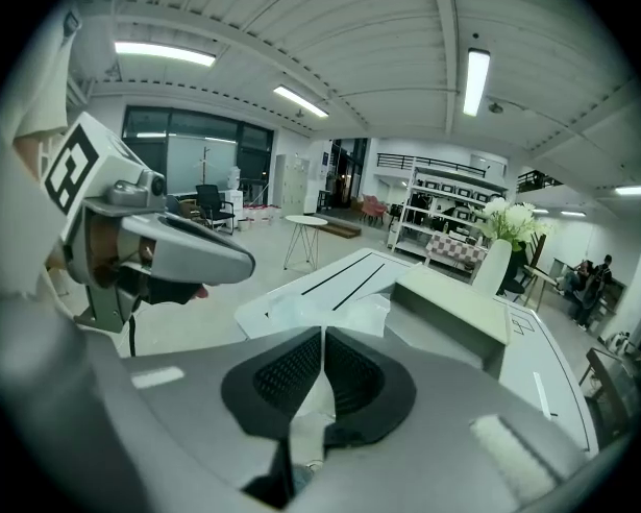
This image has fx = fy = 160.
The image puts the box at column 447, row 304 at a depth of 0.23m.
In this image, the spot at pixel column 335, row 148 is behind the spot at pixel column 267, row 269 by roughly 2.57m.
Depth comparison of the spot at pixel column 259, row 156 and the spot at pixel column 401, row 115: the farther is the spot at pixel column 259, row 156.
